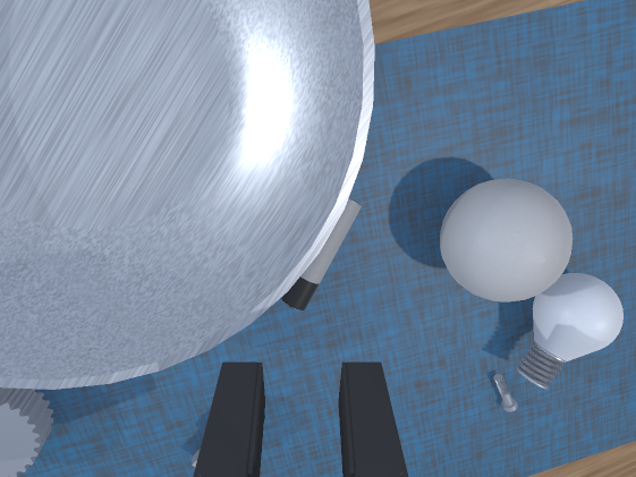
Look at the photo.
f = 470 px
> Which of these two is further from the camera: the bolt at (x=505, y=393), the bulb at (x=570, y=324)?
The bolt
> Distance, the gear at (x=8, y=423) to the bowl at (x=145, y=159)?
0.100m
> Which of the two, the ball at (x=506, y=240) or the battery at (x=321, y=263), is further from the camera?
The battery
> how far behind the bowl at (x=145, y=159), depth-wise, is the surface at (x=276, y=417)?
0.041m
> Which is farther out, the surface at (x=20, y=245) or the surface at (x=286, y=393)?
The surface at (x=286, y=393)
